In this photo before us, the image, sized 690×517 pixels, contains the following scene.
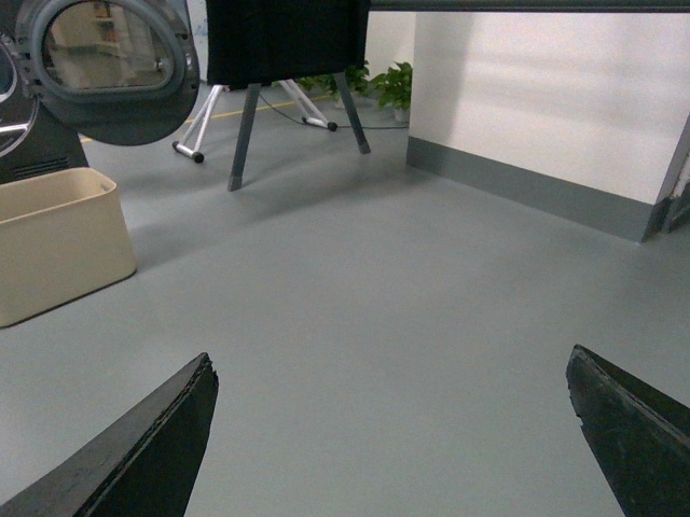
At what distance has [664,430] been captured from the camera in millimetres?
72

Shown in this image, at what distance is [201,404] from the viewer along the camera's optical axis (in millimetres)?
90

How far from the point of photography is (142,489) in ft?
0.231

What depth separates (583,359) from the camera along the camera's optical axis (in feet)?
0.305

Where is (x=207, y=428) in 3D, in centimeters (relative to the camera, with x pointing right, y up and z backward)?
(-3.0, -3.6, -9.4)

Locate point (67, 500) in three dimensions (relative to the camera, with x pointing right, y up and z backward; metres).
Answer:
(-0.039, -0.033, -0.059)

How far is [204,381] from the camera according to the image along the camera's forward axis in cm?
9.2

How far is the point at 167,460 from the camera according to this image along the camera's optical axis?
3.03 inches

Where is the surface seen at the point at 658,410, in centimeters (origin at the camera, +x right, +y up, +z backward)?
(5.5, -2.6, -7.4)

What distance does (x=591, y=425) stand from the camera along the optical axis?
0.300 ft

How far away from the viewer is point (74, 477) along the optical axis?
0.063 m

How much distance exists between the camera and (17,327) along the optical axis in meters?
0.913
